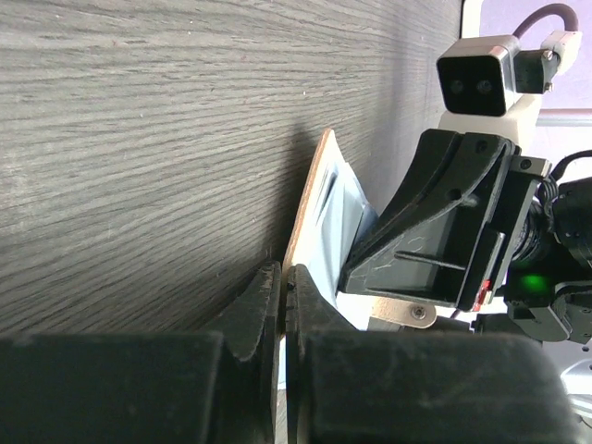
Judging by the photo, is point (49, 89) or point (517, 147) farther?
point (517, 147)

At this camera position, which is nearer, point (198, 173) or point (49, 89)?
point (49, 89)

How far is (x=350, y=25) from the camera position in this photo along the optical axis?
7.48 inches

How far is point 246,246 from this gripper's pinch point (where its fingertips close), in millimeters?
19

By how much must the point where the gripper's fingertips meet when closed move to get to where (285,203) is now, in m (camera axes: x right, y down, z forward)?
(0.002, -0.026, 0.009)

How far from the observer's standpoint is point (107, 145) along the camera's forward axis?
0.268ft

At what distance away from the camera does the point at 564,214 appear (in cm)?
26.2

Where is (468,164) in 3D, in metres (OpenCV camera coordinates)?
(0.094, -0.032, 0.221)

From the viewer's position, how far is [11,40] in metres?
0.06

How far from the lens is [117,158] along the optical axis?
8.4cm

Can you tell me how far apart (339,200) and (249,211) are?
57 mm

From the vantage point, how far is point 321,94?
172mm

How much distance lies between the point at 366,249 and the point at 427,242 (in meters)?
0.04

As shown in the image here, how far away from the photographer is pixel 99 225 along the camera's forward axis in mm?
83

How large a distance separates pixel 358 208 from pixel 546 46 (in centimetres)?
15.5

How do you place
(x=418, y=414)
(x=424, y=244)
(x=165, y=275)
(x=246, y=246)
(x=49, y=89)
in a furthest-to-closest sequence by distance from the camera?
(x=424, y=244)
(x=246, y=246)
(x=165, y=275)
(x=49, y=89)
(x=418, y=414)

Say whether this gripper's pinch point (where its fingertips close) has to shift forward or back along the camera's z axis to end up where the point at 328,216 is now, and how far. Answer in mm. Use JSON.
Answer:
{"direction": "forward", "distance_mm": 23}

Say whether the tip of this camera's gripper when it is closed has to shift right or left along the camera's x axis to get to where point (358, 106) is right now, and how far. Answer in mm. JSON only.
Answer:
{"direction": "right", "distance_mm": 40}

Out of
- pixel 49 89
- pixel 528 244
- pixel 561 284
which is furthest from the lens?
pixel 561 284

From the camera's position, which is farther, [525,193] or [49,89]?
[525,193]

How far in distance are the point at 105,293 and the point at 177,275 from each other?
0.02m

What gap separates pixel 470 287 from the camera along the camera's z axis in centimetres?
22.1

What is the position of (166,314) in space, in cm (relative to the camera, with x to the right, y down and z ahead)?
(-3.5, 2.5, 10.6)

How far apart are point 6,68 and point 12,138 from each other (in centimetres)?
1.1

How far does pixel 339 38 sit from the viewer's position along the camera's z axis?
18.0cm

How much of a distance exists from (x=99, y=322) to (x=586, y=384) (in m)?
0.47

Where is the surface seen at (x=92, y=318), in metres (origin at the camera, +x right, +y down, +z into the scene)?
(-0.044, 0.021, 0.085)
